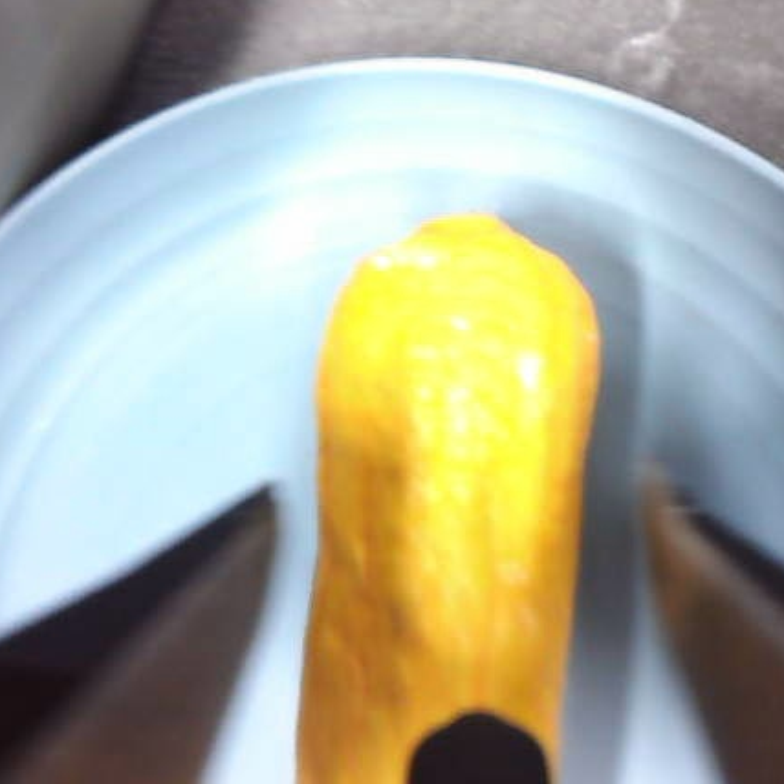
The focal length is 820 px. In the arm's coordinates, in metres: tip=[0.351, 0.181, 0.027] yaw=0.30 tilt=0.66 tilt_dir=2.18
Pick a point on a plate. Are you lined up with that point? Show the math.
Plate: pixel (103, 376)
Going straight down, the gripper lands at: (464, 501)
Offset right in the picture ~ -0.072 m
Offset up in the picture ~ 0.024 m
Picture right, in the arm's axes = (cos(yaw), sin(yaw)) = (cos(0.30), sin(0.30)) = (0.955, 0.296)
Picture up, in the arm's axes = (-sin(yaw), cos(yaw)) = (-0.296, 0.955)
Move = offset right * picture right + offset up * picture up = -0.072 * (0.955, 0.296) + 0.024 * (-0.296, 0.955) = (-0.076, 0.002) m
Goal = tip + move = (0.351, 0.181) + (-0.076, 0.002) = (0.275, 0.183) m
Length of the move = sqrt((-0.076)**2 + 0.002**2) = 0.076 m
Lined up (within 0.02 m)? 0.076 >= 0.02, so no
